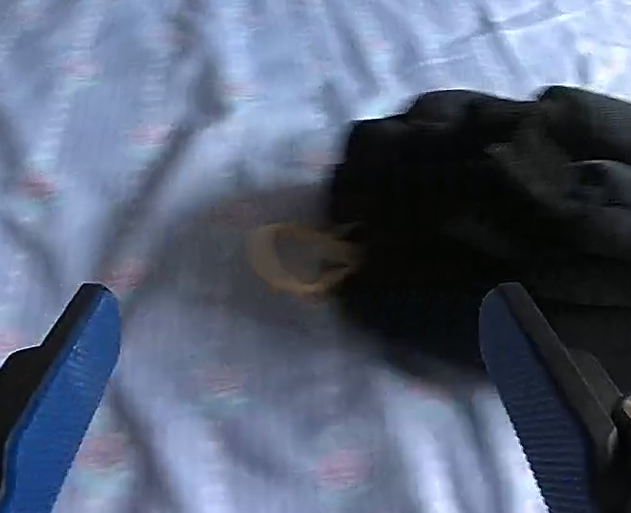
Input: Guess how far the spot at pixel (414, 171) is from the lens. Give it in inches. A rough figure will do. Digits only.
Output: 11
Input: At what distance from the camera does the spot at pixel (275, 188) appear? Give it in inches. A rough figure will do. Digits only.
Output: 13
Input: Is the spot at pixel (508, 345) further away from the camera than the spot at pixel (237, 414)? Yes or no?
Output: no
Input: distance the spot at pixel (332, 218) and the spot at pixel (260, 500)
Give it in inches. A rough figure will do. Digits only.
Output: 6
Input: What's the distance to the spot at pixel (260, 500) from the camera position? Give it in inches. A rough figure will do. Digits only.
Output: 9
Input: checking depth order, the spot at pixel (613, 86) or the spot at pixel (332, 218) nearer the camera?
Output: spot at pixel (332, 218)
